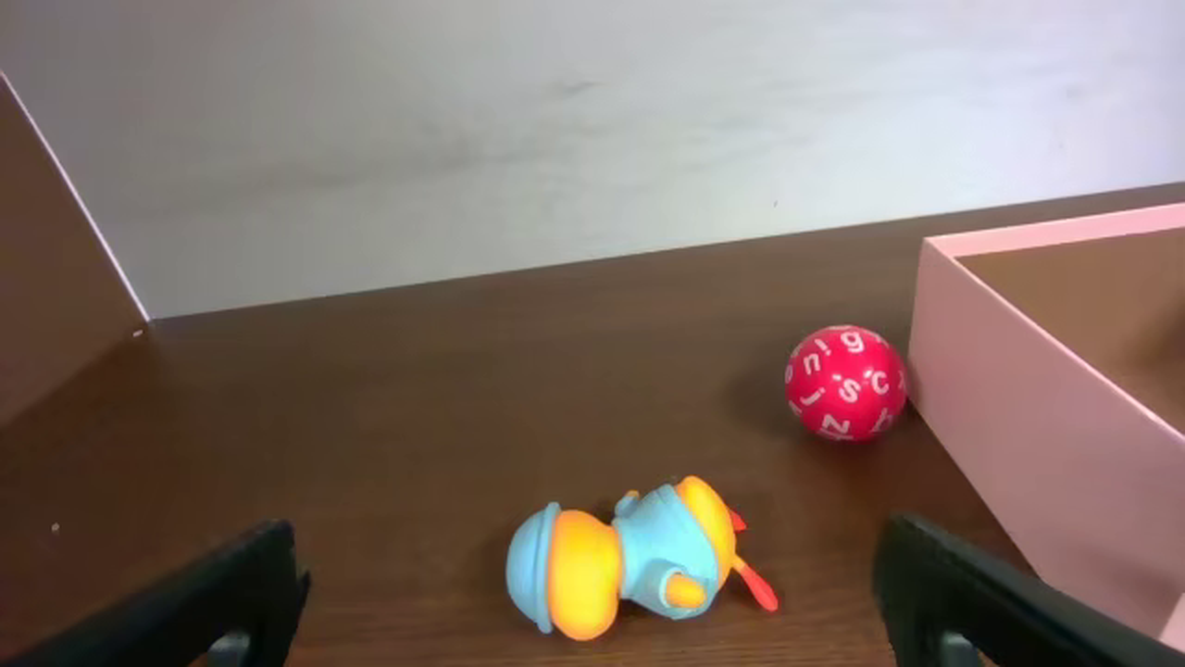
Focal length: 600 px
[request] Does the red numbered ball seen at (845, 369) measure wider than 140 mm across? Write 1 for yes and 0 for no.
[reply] 0
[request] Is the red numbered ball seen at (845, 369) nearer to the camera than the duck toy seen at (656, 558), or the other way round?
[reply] The duck toy.
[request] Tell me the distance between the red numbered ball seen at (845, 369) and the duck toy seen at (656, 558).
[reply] 148 mm.
